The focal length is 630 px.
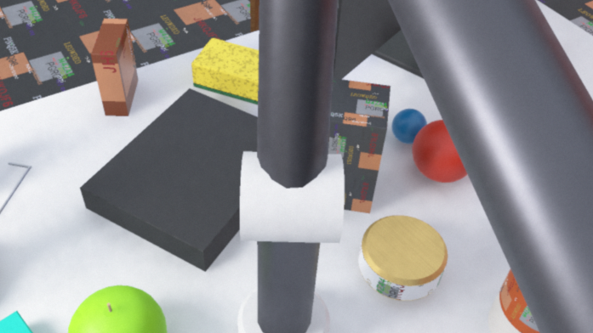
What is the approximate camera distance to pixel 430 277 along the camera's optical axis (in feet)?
1.968

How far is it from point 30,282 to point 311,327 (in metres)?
0.281

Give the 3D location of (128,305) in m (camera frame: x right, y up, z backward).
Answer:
(-0.139, -0.115, -0.519)

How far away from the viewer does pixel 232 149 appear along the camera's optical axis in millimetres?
702

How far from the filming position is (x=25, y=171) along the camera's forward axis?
71.0 cm

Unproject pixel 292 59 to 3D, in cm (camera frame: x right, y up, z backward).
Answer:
(-0.3, 6.4, -37.6)

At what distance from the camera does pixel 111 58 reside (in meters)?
0.717

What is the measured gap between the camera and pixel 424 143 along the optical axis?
0.696 m

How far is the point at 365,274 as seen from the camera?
0.624 meters

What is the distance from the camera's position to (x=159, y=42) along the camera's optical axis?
236.6 centimetres

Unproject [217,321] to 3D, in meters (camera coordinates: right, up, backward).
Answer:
(-0.075, -0.146, -0.595)

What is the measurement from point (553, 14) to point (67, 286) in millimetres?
811

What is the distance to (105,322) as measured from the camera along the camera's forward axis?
50.7 centimetres

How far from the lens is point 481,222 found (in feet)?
2.268
